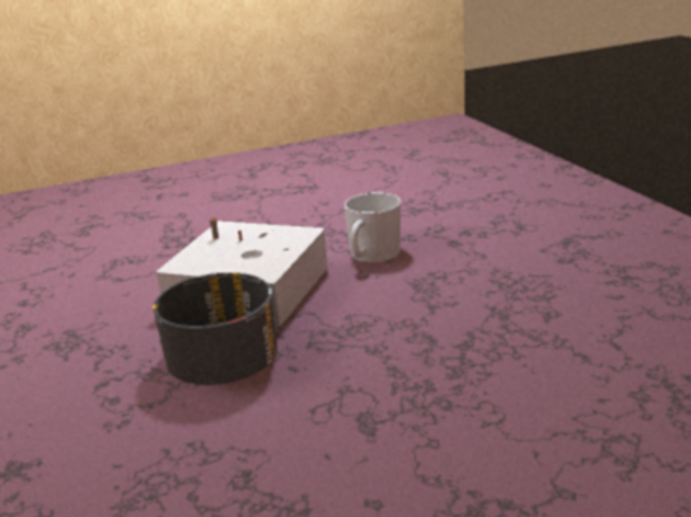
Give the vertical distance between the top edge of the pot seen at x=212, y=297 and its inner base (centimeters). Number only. 7
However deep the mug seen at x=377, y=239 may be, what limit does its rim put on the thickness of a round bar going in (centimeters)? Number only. 8
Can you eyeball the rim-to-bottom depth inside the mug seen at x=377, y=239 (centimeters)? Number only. 7
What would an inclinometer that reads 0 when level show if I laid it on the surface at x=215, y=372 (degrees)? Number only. 89
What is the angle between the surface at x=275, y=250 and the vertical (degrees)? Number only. 90
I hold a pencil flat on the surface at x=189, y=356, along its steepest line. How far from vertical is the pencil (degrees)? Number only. 1
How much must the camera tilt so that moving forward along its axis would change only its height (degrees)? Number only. 65
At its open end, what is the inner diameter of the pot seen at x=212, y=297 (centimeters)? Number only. 13
